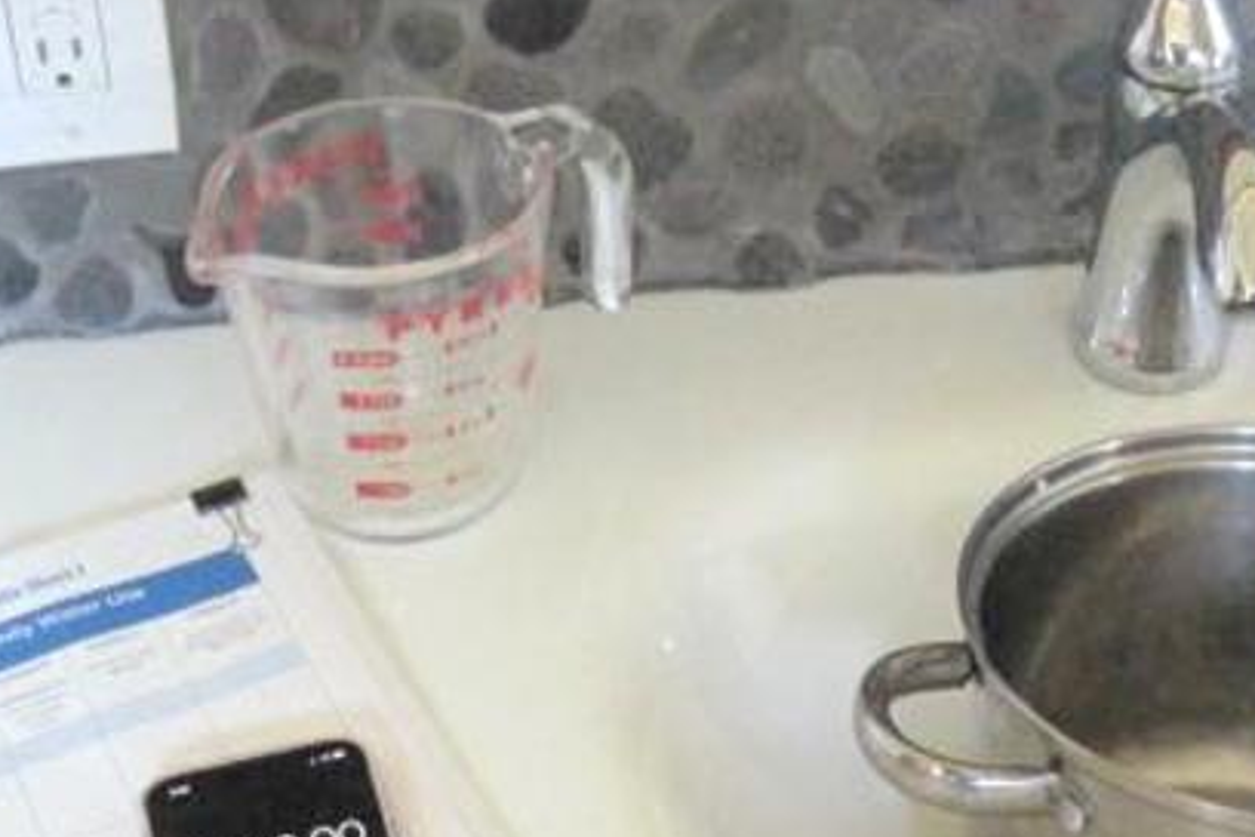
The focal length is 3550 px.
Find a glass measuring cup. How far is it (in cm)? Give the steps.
Location: (401, 293)
Edge pixels: (339, 527), (450, 106)
Size in the image = sqrt((450 - 339)^2 + (527 - 106)^2) = 435 px
True size: about 14.8 cm
Distance from the camera = focal length * true size / size in the image = 3550 * 14.8 / 435 = 120.8 cm
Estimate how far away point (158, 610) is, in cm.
117.5
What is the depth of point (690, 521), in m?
1.235
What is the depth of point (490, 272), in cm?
117.8
